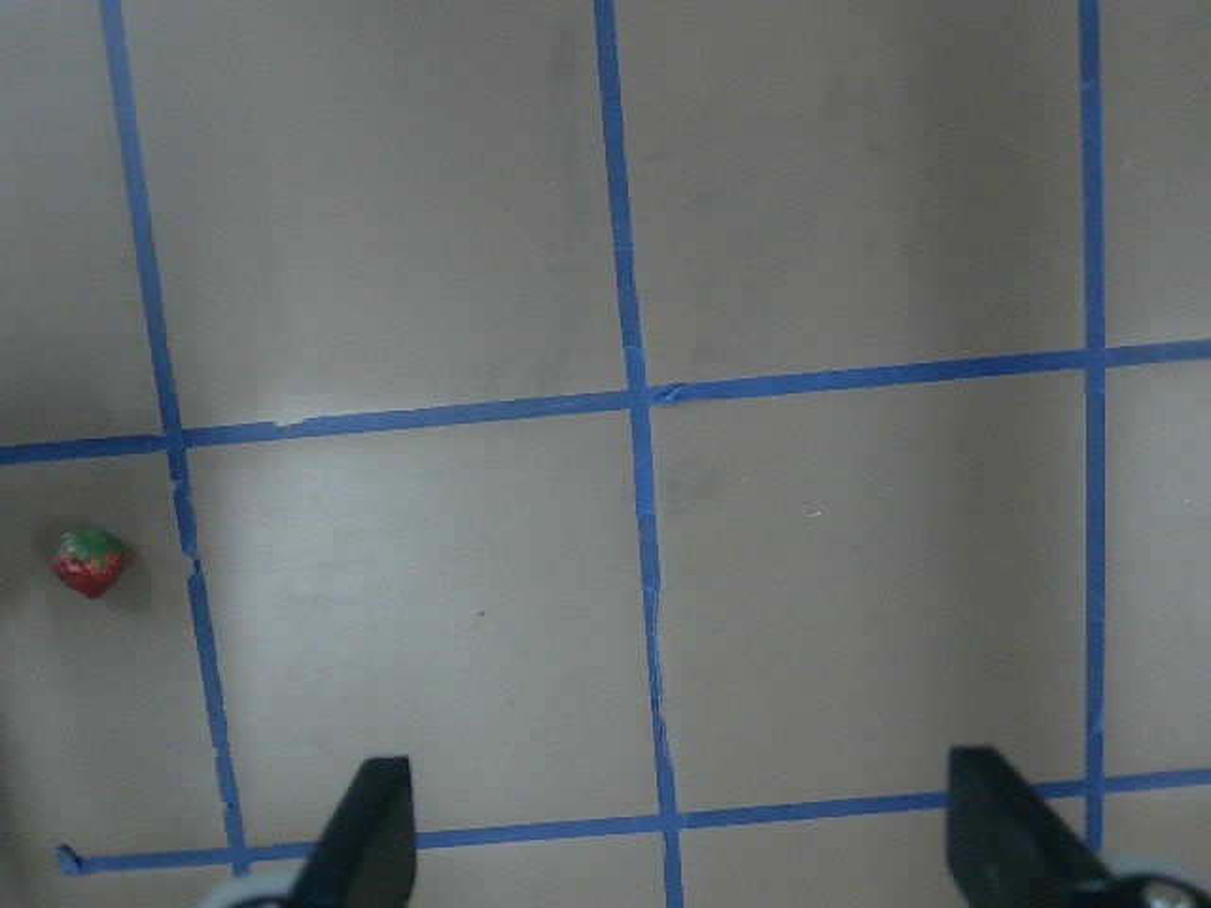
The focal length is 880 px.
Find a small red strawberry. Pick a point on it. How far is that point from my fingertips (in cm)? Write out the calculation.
Where the fingertips would meet: at (674, 773), depth ≈ 16.0 cm
Small red strawberry: at (89, 558), depth ≈ 44.1 cm
Ahead = object depth - fingertip depth = 44.1 - 16.0 = 28.1 cm
Right of the fingertips ≈ -27.3 cm
Down from the fingertips ≈ -0.6 cm
Straight-line distance = √(ahead² + right² + down²) = √(28.1² + (-27.3)² + (-0.6)²) = 39.2 cm
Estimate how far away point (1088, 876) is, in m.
0.110
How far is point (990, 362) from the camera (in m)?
0.454
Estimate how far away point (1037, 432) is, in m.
0.459
